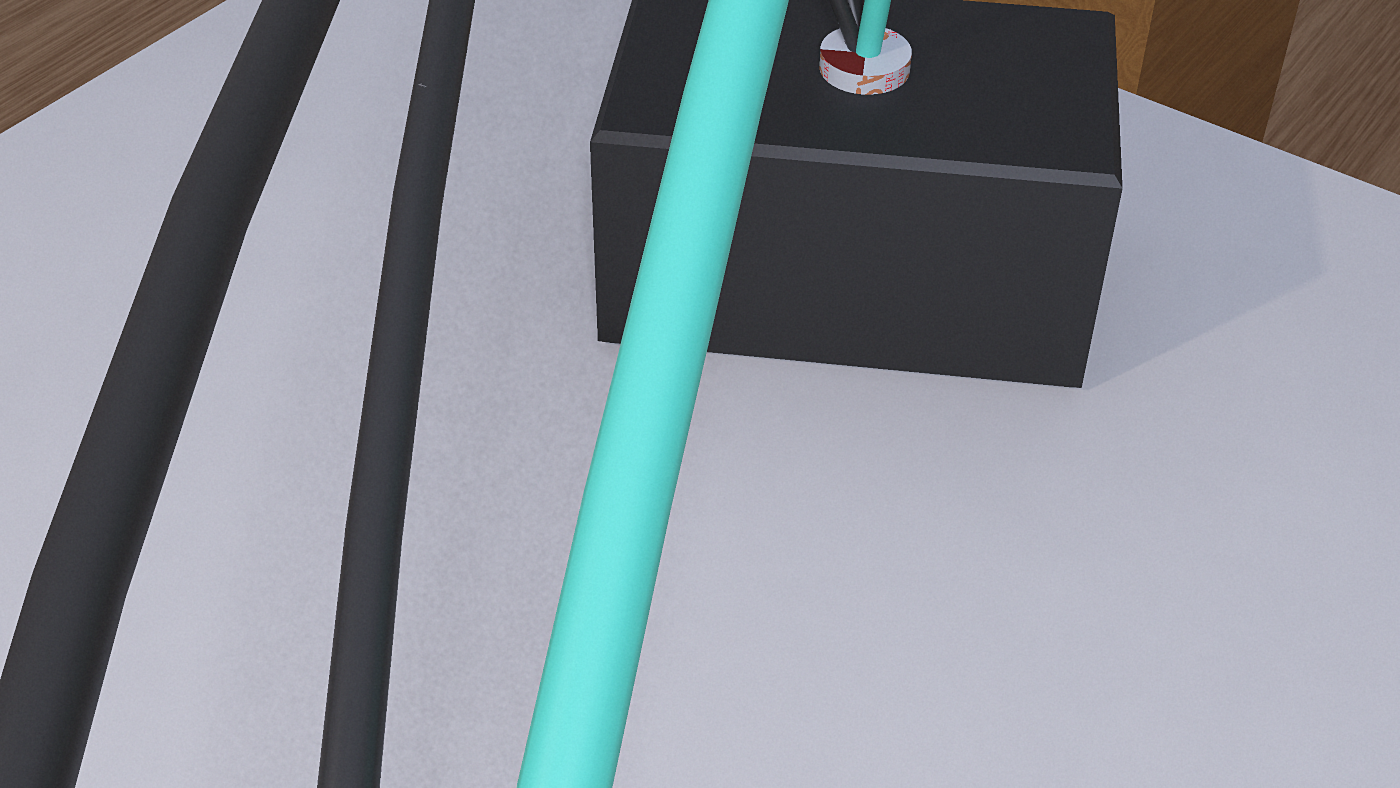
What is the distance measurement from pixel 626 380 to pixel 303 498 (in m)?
0.31

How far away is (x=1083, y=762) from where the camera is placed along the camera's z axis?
1.213ft

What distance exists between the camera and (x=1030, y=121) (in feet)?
1.37

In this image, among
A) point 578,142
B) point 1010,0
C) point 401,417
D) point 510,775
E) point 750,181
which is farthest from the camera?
point 1010,0

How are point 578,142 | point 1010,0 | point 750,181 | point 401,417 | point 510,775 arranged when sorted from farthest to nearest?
point 1010,0
point 578,142
point 750,181
point 510,775
point 401,417

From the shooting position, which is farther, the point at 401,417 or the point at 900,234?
the point at 900,234

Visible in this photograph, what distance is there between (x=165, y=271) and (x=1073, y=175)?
292mm

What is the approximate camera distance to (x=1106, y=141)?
0.41 metres

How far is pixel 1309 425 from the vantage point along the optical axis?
0.44 metres

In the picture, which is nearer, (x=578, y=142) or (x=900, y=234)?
(x=900, y=234)

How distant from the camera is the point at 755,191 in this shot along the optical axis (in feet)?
1.37

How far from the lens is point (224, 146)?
0.15 m

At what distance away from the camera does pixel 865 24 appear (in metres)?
0.42

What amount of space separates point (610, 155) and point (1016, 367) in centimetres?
10.8

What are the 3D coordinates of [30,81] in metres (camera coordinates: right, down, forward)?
(-0.602, -0.281, 1.695)

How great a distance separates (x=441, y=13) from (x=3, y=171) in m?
0.39

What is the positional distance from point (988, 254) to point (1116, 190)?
0.106ft

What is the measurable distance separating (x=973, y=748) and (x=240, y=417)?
185 millimetres

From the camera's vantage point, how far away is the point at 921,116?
1.371 feet

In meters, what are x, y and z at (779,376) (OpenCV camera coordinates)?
(0.019, -0.004, 0.449)

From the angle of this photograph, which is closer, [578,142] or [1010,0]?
[578,142]

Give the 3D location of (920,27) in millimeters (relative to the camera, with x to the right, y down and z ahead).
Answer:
(52, -86, 444)

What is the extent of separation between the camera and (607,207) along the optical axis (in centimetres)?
42.6
